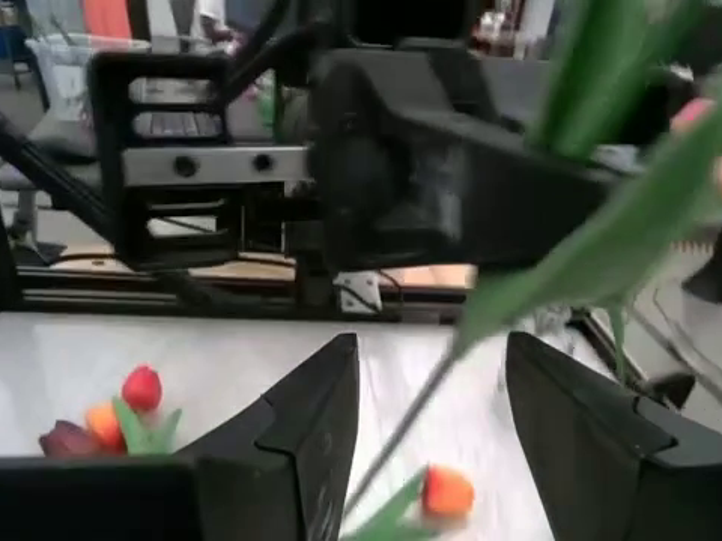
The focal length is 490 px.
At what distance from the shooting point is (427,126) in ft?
0.377

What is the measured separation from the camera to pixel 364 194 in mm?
136

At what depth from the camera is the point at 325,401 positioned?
7.3 cm

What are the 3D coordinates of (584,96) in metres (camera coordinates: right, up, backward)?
(0.042, 0.032, -0.088)

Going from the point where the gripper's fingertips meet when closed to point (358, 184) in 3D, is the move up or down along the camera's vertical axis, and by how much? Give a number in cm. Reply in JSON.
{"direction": "up", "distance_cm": 4.3}

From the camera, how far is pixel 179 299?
0.618 meters

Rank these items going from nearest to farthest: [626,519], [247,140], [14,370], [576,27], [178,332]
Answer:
[626,519], [576,27], [247,140], [14,370], [178,332]

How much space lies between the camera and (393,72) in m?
0.130

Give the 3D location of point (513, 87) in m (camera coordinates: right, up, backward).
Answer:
(0.046, 0.055, -0.143)

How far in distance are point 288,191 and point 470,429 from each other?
16.08 inches

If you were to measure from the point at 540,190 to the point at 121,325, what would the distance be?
1.954ft

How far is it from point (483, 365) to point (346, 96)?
1.638 feet

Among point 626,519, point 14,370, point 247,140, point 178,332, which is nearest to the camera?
point 626,519

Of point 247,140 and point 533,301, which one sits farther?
point 247,140

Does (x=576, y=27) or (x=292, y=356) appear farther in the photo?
(x=292, y=356)

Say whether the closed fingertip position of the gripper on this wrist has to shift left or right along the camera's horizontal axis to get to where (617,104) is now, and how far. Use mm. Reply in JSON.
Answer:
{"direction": "right", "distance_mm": 29}

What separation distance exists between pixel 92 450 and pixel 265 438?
400 millimetres

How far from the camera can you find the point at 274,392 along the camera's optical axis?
2.97 inches

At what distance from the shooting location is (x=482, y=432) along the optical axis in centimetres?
48.3

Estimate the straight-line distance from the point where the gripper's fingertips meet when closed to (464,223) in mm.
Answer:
30

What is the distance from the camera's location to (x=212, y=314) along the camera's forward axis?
616 millimetres

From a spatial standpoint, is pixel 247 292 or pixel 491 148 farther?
pixel 247 292

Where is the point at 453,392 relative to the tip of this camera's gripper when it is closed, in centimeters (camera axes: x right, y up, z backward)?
(8.6, -11.7, -42.4)

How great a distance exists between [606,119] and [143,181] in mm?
112

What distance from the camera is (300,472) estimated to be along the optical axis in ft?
0.202

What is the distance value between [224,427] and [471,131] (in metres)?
0.080

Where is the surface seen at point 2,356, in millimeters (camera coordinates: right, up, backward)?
(-375, -91, -527)
